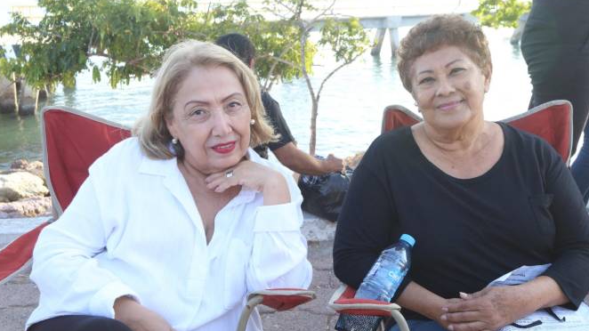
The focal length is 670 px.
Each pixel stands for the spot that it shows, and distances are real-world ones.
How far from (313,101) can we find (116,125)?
4851mm

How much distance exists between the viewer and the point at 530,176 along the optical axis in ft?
7.21

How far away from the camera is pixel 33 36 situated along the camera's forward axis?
7.59 meters

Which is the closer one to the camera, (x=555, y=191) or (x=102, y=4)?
(x=555, y=191)

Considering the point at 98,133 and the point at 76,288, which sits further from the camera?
the point at 98,133

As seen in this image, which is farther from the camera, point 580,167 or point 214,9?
point 214,9

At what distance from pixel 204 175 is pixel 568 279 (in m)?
1.23

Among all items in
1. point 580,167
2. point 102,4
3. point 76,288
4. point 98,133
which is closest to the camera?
point 76,288

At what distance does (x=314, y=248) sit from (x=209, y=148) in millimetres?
1963

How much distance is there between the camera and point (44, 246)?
2.13 m

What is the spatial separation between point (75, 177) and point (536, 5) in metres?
2.29

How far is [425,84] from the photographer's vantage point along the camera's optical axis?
223cm

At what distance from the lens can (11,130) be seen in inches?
647

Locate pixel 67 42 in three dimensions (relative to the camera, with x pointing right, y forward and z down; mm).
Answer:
(-2483, 7365, -1347)

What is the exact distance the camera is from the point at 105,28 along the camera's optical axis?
273 inches

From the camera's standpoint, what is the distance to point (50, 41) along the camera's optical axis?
759 cm

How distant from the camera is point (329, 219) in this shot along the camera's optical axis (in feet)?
13.5

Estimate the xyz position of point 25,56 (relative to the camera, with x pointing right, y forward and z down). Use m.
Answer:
(-3.15, 7.90, -1.28)

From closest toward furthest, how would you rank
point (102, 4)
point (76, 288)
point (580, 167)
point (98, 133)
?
point (76, 288)
point (98, 133)
point (580, 167)
point (102, 4)

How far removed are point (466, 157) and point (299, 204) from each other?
584 millimetres

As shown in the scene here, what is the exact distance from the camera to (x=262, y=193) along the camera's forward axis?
7.14 ft

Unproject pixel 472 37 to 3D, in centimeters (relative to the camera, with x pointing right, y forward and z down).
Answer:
(59, 222, -42)

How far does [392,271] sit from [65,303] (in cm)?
98
